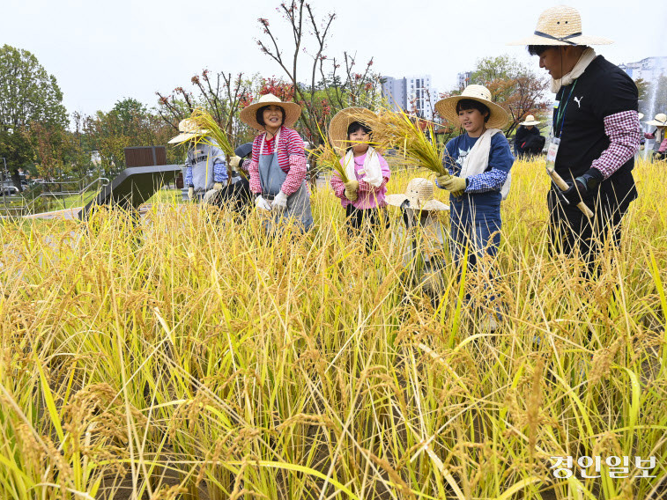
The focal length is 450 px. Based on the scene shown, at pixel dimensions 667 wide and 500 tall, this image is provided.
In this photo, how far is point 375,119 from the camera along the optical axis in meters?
2.67

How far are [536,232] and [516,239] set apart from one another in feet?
0.52

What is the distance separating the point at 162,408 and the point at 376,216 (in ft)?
6.74

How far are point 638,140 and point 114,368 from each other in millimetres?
2325

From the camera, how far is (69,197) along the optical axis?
455 inches

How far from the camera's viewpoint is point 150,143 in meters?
18.7

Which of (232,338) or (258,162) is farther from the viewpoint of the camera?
(258,162)

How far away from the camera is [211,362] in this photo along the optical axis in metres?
1.38

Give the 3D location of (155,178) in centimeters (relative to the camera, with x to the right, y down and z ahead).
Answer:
(-172, -69, 429)

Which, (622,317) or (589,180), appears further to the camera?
(589,180)

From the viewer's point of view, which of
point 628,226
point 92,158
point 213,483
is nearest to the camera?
point 213,483

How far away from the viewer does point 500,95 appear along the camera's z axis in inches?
907

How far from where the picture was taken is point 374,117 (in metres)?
2.76

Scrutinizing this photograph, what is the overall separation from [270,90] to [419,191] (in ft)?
12.3

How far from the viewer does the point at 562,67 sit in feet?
7.33

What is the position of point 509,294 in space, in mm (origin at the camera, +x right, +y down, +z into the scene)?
(420, 106, 1078)

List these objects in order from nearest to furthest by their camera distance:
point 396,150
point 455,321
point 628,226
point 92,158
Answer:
point 455,321 < point 628,226 < point 396,150 < point 92,158

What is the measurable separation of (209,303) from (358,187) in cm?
187

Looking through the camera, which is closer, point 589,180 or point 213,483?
point 213,483

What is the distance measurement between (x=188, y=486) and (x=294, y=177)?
2.57m

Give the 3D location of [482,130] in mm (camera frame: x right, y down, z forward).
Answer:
(906, -728, 2748)

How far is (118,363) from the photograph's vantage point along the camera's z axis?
1.53m

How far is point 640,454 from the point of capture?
121 cm
